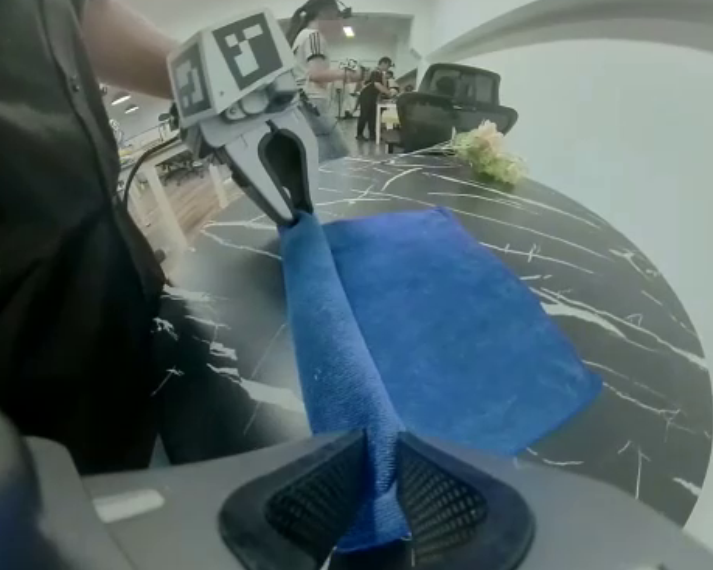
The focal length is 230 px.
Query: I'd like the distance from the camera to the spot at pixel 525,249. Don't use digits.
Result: Twenty-six centimetres.
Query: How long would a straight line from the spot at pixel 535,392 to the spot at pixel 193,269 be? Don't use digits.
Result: Thirty-six centimetres.
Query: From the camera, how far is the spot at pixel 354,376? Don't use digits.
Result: Thirteen centimetres.
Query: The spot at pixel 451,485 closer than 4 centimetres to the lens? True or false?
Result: False.
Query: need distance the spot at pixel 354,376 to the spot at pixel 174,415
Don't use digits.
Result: Fourteen centimetres.
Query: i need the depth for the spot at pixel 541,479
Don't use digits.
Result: Four centimetres.
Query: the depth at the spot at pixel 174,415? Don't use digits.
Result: Thirteen centimetres.
